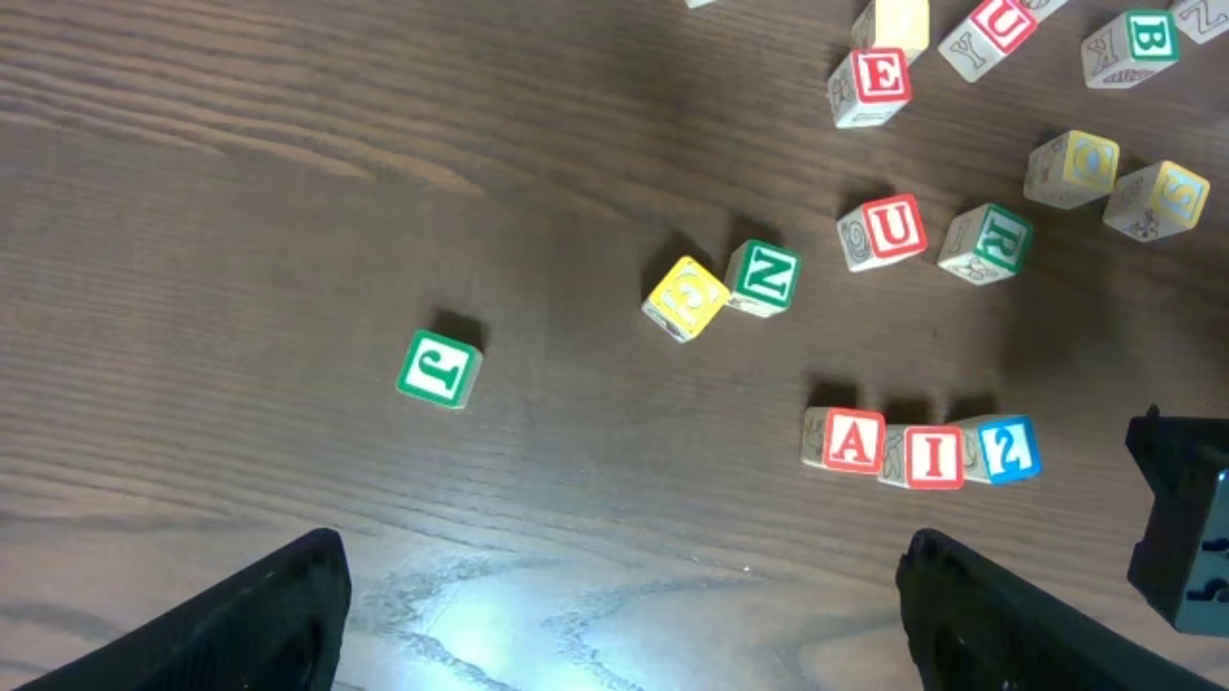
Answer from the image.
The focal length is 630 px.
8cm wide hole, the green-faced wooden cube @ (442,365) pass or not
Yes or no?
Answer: Yes
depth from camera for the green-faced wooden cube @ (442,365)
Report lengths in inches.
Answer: Around 11.4in
